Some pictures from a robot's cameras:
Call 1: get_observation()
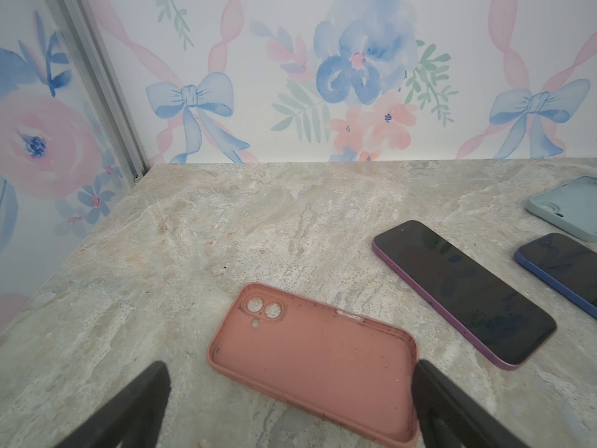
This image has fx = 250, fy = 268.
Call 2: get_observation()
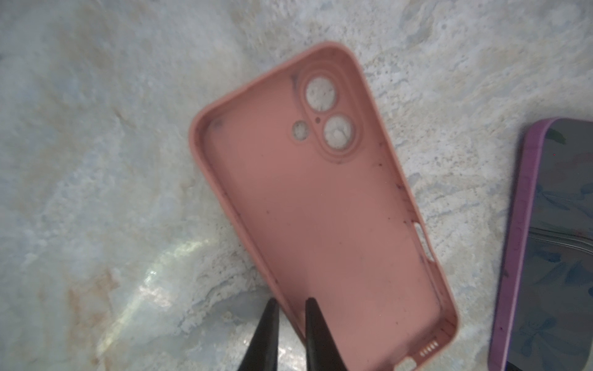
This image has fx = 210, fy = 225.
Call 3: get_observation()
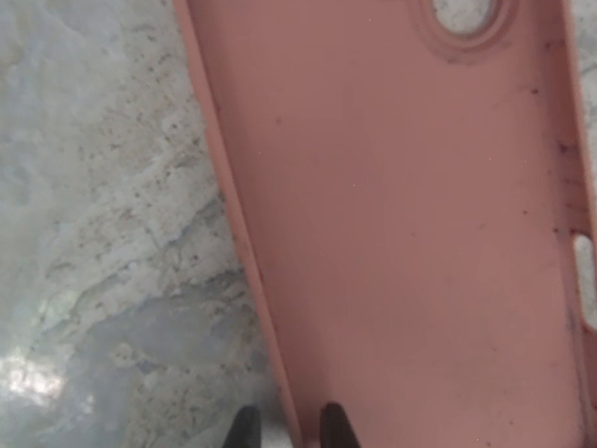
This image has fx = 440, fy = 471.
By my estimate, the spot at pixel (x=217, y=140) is 84mm from the camera.
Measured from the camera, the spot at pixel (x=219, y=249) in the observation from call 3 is 94mm away.
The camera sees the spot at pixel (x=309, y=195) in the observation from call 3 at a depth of 92mm.
